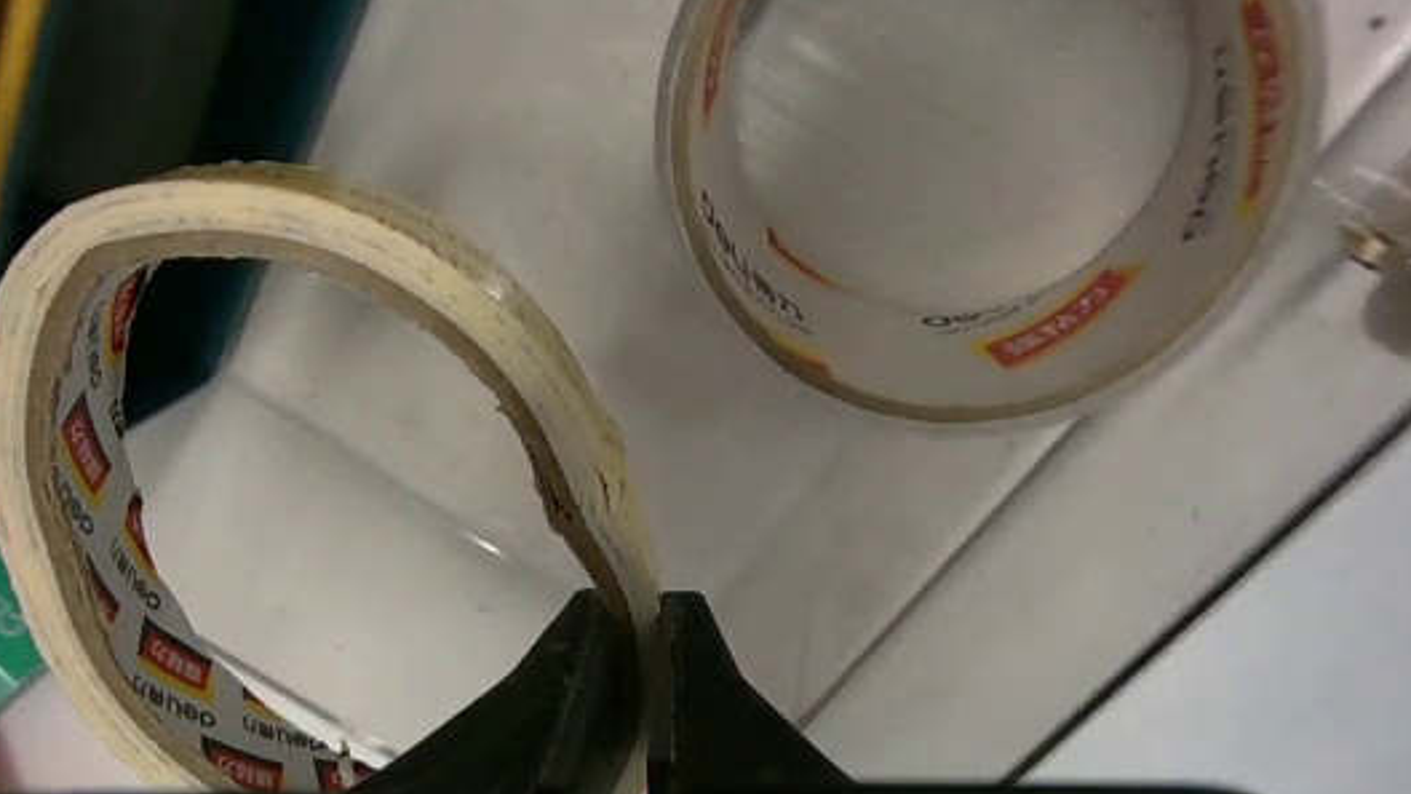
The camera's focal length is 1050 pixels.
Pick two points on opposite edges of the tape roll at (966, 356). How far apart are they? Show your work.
Real span ≈ 8.5 cm
Opposite edges: (658, 132), (1316, 132)
Apparent span = 1316 - 658 = 658 px
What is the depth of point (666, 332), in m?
0.208
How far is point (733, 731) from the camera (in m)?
0.091
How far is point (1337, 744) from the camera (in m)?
0.213
